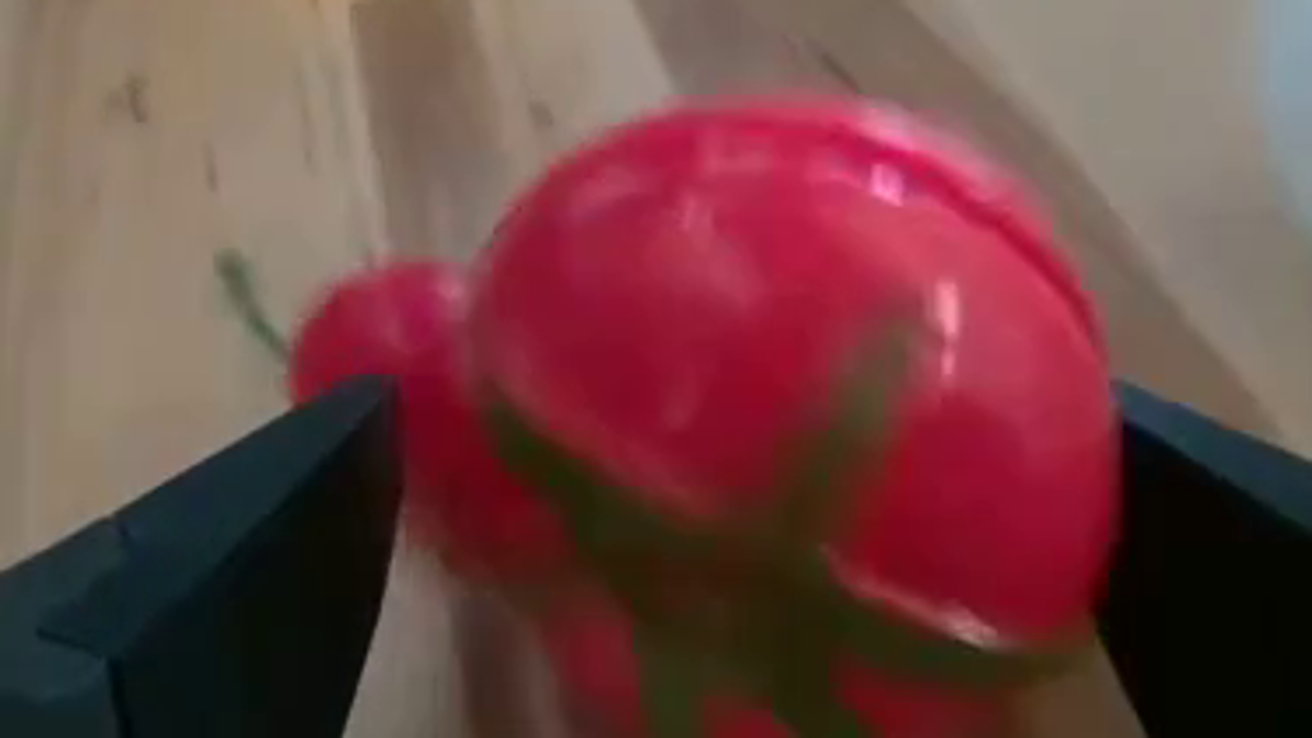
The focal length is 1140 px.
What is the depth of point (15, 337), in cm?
15.2
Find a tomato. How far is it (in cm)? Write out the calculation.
Pixel: (771, 260)
Edge pixels: (512, 489), (1105, 370)
Size in pixels = sqrt((1105 - 512)^2 + (489 - 370)^2) = 605 px
Real size ≈ 4.6 cm
Depth = focal length * real size / size in pixels = 1140 * 4.6 / 605 = 8.7 cm
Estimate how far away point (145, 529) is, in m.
0.072
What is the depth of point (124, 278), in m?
0.157
